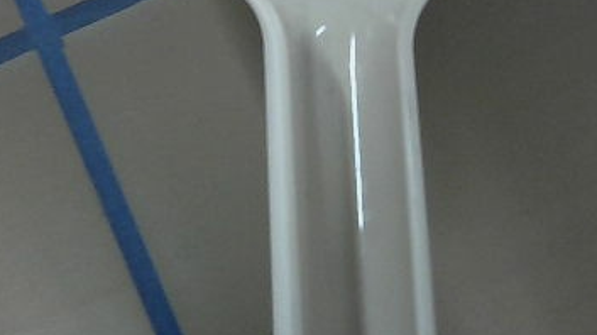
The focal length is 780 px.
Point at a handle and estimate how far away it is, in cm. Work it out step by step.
Pixel: (356, 325)
Edges: (273, 261), (426, 252)
Apparent size = √((426 - 273)² + (261 - 252)²) = 153 px
Actual size ≈ 2.9 cm
Distance = focal length × actual size / apparent size = 780 × 2.9 / 153 = 14.8 cm
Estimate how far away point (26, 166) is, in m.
0.317
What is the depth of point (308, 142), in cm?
15.5
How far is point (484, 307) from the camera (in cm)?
31.4
